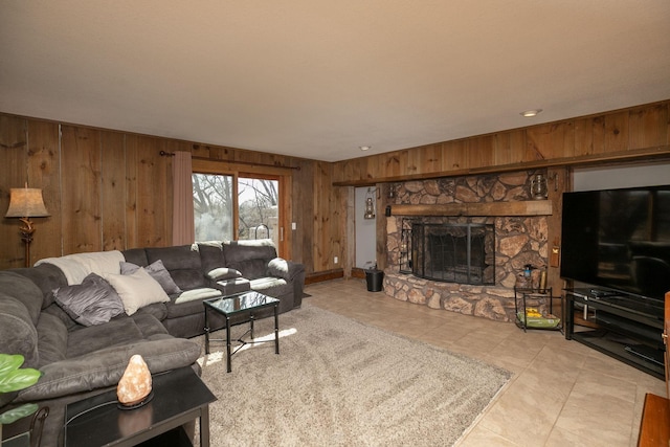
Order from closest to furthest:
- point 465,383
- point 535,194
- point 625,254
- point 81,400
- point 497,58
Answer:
point 81,400
point 497,58
point 465,383
point 625,254
point 535,194

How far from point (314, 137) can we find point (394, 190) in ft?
6.60

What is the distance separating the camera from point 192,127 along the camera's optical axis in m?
3.77

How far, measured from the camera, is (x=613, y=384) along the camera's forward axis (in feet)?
8.11

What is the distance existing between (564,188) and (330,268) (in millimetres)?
4138

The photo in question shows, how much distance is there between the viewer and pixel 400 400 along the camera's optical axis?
2.26m

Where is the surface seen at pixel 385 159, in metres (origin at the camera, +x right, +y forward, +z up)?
(0.86, 5.32, 1.08)

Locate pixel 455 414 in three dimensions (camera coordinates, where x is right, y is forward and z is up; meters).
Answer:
(0.81, 2.12, -1.28)

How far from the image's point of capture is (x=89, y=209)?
12.5 feet

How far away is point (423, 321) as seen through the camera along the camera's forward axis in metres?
3.94

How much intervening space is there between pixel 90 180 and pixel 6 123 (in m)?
0.88

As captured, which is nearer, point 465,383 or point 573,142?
point 465,383

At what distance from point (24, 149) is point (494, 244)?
5786mm

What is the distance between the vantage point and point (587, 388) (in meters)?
2.42

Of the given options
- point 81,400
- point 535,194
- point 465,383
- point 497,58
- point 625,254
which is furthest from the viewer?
point 535,194

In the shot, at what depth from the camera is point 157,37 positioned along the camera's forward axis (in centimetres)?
183

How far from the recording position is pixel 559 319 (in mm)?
3615

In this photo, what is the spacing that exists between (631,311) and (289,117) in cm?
376

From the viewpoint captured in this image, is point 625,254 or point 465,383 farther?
point 625,254

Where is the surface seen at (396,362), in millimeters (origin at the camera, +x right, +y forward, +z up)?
(550, 2824, -1249)

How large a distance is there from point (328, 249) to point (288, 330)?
2887 mm

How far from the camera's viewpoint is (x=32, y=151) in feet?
11.3

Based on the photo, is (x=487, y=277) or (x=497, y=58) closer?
(x=497, y=58)
